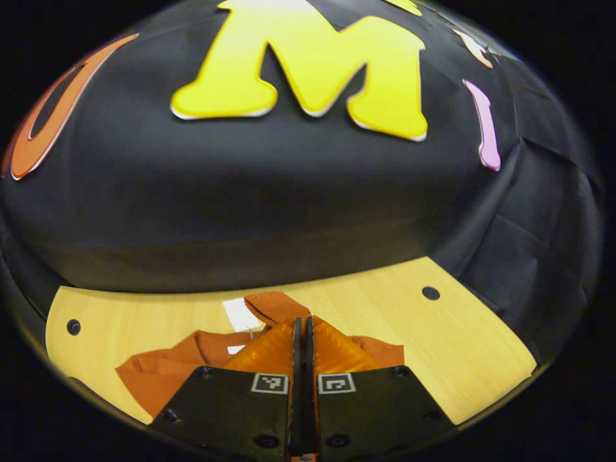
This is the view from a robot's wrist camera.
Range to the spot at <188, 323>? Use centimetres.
About 27.4 cm.
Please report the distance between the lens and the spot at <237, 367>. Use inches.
Roughly 2.8 in.
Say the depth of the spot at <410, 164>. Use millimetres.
The spot at <410, 164> sits about 279 mm away.
